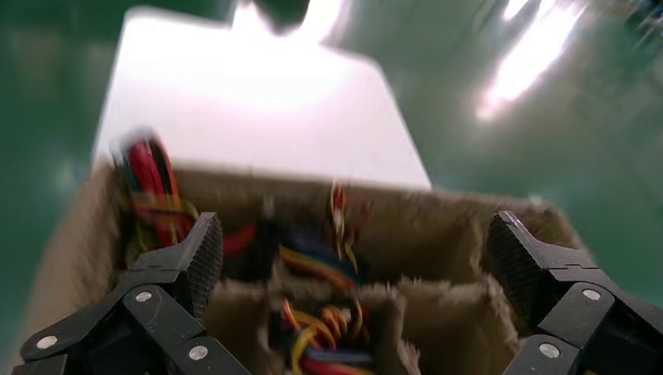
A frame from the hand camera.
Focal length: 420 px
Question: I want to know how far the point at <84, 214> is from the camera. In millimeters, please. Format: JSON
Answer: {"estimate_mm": 232}

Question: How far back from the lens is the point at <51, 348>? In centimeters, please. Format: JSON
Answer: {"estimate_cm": 8.2}

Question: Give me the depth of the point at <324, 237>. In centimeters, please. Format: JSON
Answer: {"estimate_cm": 31.0}

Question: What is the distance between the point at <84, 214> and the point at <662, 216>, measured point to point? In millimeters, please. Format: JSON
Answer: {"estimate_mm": 2489}

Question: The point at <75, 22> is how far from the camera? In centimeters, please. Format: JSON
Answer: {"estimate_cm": 157.8}

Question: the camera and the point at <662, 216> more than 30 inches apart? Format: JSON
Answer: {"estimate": true}

